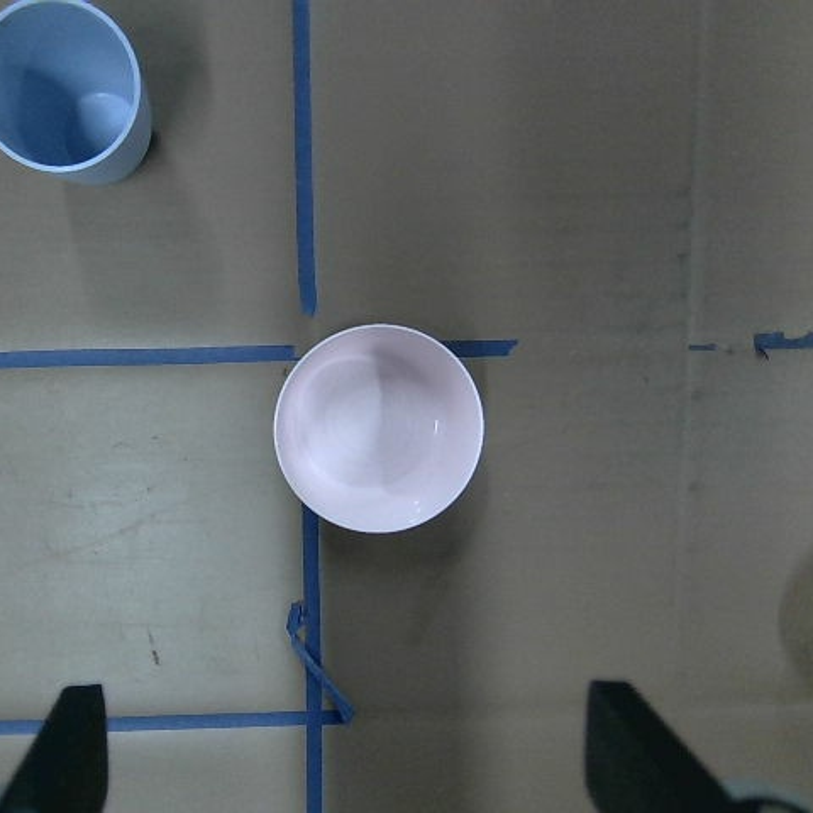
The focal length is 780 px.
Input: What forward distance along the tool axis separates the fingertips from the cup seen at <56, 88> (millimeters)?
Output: Approx. 303 mm.
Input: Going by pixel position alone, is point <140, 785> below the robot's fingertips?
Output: Yes.
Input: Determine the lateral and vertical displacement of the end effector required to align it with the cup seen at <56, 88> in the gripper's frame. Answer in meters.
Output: 0.143 m to the left, 0.207 m up.
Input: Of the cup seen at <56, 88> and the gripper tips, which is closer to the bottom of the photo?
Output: The gripper tips.
